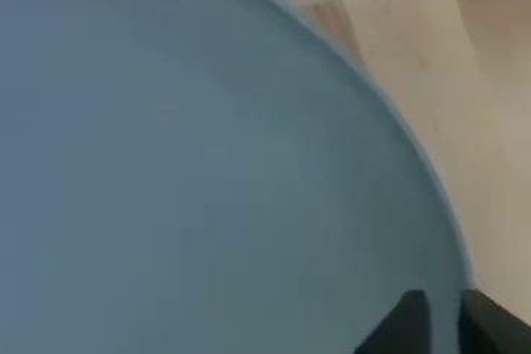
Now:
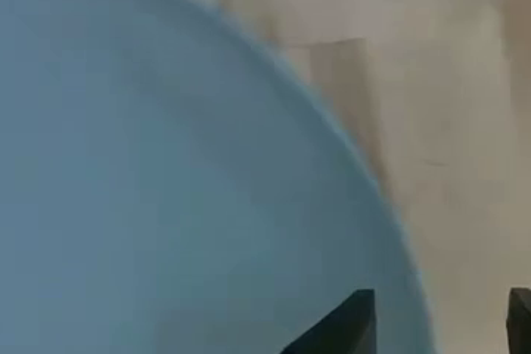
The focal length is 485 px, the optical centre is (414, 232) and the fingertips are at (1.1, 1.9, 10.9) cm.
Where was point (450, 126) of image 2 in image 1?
[428, 62]
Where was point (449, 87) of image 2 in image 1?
[421, 31]
